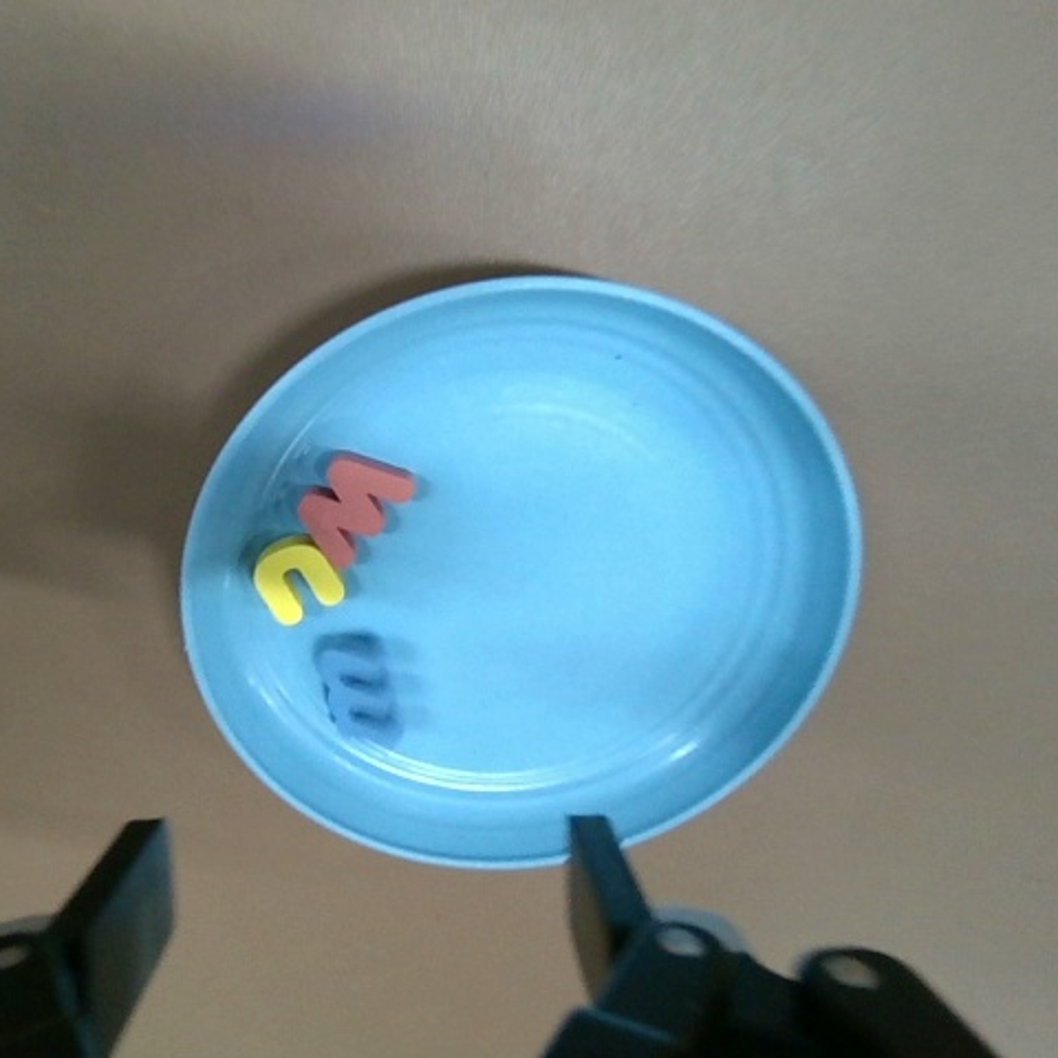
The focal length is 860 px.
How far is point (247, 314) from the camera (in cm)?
23.1
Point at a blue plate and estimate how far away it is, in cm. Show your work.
Location: (642, 574)
Edges: (181, 573), (860, 573)
Size in the image = 860 - 181 = 679 px
True size ≈ 19.5 cm
Distance = focal length × true size / size in the image = 860 × 19.5 / 679 = 24.7 cm
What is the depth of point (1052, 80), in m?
0.215
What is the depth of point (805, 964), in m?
0.105
